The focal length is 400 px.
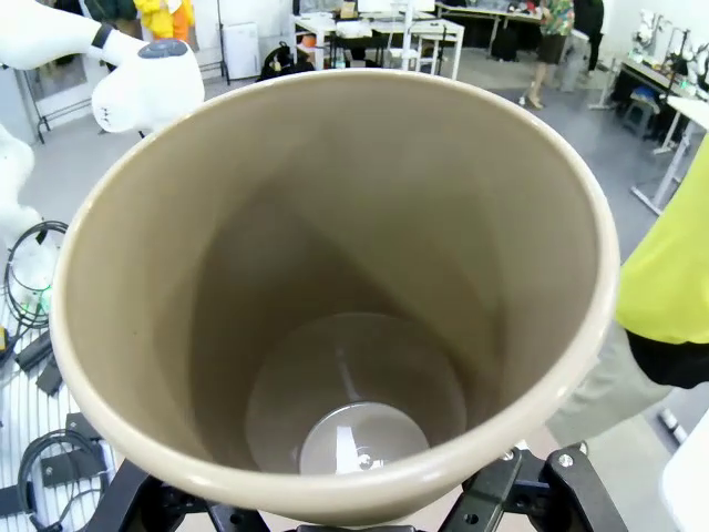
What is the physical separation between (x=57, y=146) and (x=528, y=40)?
5.331 metres

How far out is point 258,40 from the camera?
10.931 ft

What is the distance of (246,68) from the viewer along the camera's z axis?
3.377 metres

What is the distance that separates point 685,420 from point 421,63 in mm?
3063

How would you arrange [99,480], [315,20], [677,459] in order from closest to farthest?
1. [677,459]
2. [99,480]
3. [315,20]

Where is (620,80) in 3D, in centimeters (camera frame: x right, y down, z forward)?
(300.0, -224.0, 344.3)

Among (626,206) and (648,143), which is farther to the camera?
(648,143)

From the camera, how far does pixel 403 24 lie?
262.0cm

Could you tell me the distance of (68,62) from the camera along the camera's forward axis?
2.565 meters

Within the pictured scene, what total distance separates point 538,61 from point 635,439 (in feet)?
9.855

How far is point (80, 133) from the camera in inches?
110.65

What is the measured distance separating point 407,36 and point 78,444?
291.5 cm

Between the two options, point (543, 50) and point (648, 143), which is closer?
point (543, 50)

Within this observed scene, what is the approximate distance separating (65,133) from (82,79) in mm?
529

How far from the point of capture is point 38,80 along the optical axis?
250.8 centimetres

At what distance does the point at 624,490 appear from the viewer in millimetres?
1194

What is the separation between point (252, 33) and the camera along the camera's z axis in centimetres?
313.5

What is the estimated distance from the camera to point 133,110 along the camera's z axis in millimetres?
447

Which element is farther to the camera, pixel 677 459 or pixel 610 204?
pixel 610 204

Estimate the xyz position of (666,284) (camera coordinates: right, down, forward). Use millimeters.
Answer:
(526, 10, 537)

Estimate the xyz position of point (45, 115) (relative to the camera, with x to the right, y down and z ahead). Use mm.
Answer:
(-2956, -1555, 2792)

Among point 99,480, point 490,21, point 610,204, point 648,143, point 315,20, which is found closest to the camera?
point 99,480

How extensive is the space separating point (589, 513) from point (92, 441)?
0.791 metres
